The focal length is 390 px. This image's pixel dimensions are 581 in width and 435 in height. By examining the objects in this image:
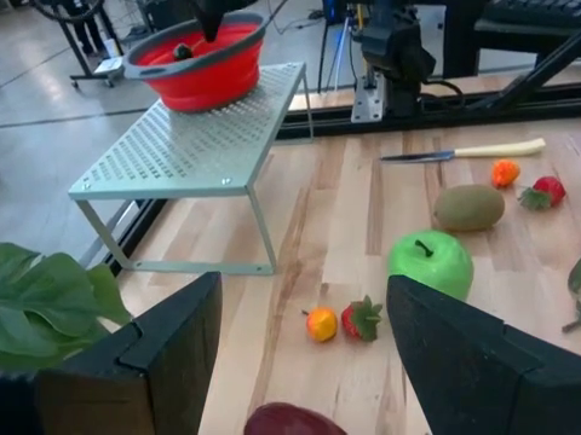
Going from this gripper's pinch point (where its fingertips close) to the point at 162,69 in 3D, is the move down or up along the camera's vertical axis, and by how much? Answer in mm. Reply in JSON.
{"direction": "up", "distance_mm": 186}

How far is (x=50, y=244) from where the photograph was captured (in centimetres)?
204.9

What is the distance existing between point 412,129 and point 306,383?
0.45 m

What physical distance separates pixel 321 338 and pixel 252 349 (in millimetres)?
70

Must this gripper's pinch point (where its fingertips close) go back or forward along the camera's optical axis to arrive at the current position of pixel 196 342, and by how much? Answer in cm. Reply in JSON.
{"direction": "back", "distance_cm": 3.0}

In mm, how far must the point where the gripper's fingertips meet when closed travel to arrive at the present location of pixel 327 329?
274

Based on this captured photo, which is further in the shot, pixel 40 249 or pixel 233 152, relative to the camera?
pixel 40 249

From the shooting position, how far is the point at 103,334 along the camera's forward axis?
0.741 ft

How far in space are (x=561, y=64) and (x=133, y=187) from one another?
569 millimetres

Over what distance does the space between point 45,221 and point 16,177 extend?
0.82 metres

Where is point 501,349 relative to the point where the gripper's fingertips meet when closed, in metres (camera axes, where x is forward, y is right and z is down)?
(-0.044, 0.031, 0.002)

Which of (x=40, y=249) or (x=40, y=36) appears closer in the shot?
(x=40, y=249)

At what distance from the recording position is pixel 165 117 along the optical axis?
52.1cm

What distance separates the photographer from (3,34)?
515.0 cm

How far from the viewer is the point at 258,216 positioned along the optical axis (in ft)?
1.30

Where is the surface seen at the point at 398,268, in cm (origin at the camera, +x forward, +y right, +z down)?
(35.4, 9.6, 4.6)

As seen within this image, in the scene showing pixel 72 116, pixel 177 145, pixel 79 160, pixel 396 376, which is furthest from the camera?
pixel 72 116

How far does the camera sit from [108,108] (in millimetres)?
3417

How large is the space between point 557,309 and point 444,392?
35.3 centimetres

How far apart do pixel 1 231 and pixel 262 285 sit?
2.46 meters

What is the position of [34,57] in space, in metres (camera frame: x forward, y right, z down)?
(4.828, -3.288, -2.059)

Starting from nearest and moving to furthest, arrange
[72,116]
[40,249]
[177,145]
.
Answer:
1. [177,145]
2. [40,249]
3. [72,116]

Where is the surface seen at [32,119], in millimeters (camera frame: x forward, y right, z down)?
(3598, -2475, -944)

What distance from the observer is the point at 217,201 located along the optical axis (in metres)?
0.59

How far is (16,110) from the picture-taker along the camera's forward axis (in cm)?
387.5

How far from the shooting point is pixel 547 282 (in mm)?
385

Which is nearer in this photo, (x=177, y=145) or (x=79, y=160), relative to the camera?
(x=177, y=145)
